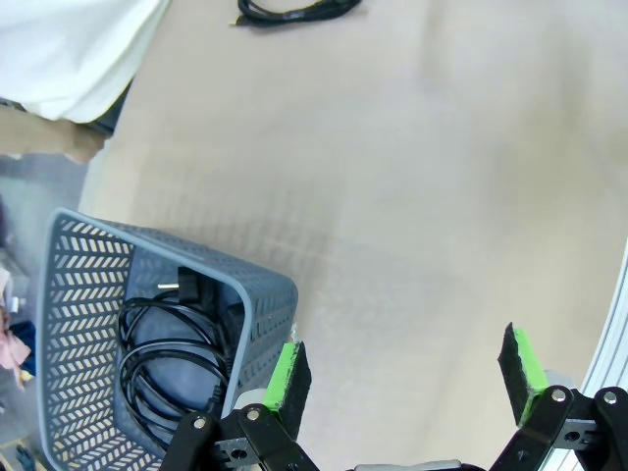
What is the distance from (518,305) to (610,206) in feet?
0.463

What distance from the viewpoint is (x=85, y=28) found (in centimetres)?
30.9

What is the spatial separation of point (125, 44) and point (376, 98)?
32.7 centimetres

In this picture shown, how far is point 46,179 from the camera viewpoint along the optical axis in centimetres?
162.1

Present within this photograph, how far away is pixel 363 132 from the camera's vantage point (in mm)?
320

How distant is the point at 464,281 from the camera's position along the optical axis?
295 millimetres

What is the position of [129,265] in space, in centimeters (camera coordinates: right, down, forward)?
(-21.2, 2.8, 36.8)

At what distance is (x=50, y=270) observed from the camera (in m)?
0.266

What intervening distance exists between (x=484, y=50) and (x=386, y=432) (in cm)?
38.9

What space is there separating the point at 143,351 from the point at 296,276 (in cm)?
20.5

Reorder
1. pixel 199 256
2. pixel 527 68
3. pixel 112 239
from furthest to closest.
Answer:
pixel 112 239
pixel 527 68
pixel 199 256

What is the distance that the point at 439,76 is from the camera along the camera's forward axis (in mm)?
303

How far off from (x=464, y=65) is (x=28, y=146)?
569 mm

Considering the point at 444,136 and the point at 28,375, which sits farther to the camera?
the point at 28,375

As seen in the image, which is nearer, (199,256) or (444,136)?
(199,256)

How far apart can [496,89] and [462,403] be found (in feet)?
0.985

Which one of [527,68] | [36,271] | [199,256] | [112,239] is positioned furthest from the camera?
[36,271]

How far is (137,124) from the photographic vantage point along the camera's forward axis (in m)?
0.385

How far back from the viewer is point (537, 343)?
275 millimetres

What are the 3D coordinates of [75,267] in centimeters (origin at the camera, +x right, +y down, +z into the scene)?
(-23.6, 2.6, 29.4)

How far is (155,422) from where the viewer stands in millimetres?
365

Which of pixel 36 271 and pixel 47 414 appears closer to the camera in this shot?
pixel 47 414

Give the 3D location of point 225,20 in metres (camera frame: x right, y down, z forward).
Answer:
(-0.108, -0.266, 0.361)
